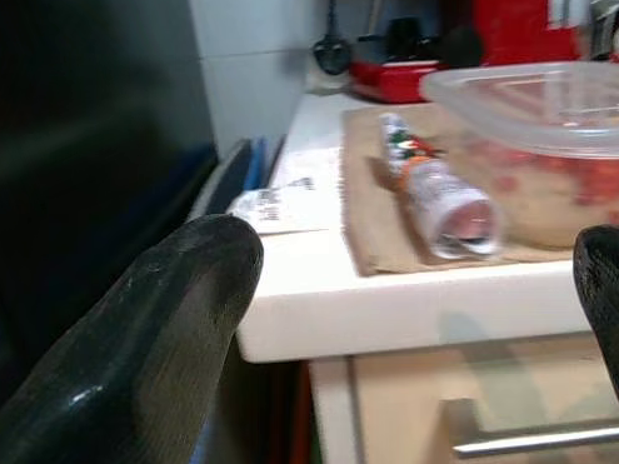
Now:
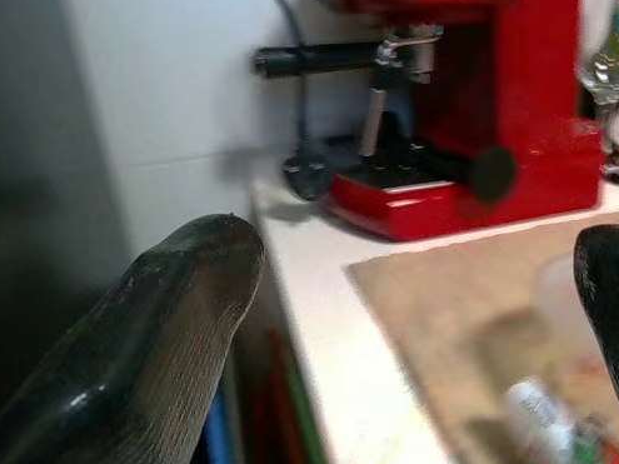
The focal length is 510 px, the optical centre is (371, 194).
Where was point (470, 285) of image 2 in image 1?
[421, 122]
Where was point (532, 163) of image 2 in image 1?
[505, 47]
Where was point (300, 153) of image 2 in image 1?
[328, 37]
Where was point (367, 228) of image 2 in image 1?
[370, 95]
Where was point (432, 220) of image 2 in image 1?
[416, 88]
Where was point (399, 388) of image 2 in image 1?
[332, 152]
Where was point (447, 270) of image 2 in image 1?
[412, 116]
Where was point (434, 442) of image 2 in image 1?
[334, 166]
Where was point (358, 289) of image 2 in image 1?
[343, 122]
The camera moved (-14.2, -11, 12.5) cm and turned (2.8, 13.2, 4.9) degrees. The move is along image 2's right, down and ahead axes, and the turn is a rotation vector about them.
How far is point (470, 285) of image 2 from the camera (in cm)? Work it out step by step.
Same point in image 1: (421, 122)
Lens distortion: small
Without the rotation = (421, 122) rotated by (-2.8, -13.2, -4.9) degrees = (298, 148)
Shift in x = 298 - 470 = -172 px
Pixels from centre = 298 - 371 = -73 px
Depth = (focal length * move right - pixels from centre * move ahead) / shift = (510 * (-14.2) - (-73) * 12.5) / (-172) = (-7242 - (-912.5)) / (-172) = -6329.5 / (-172) = 36.8 cm
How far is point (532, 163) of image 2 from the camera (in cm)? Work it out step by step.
Same point in image 1: (505, 47)
Lens distortion: small
Without the rotation = (505, 47) rotated by (-2.8, -13.2, -4.9) degrees = (372, 72)
Shift in x = 372 - 532 = -160 px
Pixels from centre = 372 - 371 = 1 px
Depth = (focal length * move right - pixels from centre * move ahead) / shift = (510 * (-14.2) - 1 * 12.5) / (-160) = (-7242 - 12.5) / (-160) = -7254.5 / (-160) = 45.3 cm
